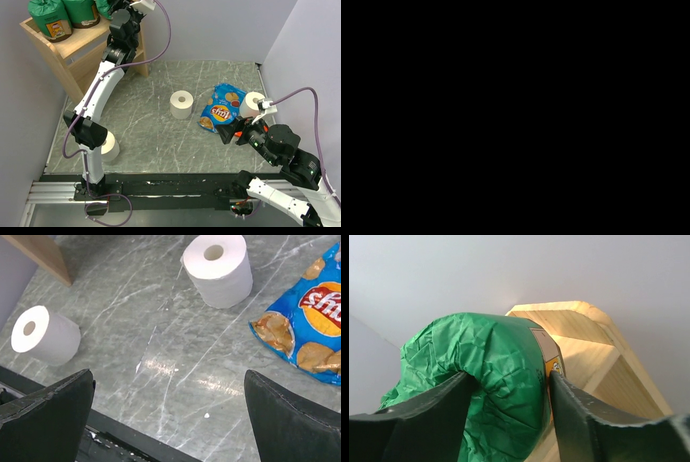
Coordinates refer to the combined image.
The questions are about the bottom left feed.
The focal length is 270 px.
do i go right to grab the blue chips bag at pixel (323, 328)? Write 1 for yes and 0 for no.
1
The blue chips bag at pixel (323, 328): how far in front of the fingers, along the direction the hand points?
approximately 8.3 inches
